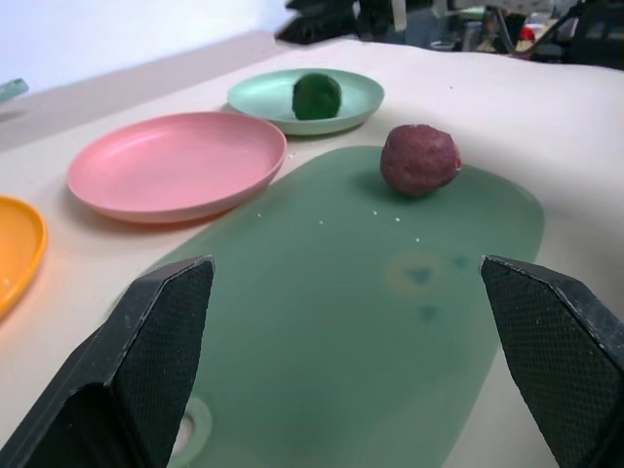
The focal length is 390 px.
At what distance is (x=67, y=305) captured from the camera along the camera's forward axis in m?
0.238

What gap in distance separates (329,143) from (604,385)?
370 mm

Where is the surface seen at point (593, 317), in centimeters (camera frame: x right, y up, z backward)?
(4.9, -1.4, -6.6)

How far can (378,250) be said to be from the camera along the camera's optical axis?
10.53 inches

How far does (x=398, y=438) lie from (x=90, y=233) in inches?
10.31

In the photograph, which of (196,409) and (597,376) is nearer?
(597,376)

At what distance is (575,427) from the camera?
0.066 m

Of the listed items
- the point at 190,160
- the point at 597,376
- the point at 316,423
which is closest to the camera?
the point at 597,376

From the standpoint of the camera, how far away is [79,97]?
1.852 feet

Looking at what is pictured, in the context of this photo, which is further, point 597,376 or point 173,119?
point 173,119

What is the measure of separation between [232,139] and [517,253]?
289 mm

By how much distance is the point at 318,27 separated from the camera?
33.9cm

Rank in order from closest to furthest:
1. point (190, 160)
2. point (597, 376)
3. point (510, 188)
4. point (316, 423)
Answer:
point (597, 376)
point (316, 423)
point (510, 188)
point (190, 160)

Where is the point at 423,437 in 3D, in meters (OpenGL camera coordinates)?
(0.049, -0.089, -0.169)

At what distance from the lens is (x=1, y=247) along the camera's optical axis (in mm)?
276

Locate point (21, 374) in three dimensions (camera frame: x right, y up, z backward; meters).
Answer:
(-0.154, -0.074, -0.202)

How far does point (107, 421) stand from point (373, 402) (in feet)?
0.484

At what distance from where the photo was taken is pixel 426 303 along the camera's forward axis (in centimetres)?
23.0

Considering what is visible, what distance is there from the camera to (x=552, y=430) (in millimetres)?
73

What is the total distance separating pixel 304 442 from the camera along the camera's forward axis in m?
0.168

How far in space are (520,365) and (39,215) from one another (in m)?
0.324

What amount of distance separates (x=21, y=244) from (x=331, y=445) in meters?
0.257

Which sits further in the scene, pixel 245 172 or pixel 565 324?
pixel 245 172
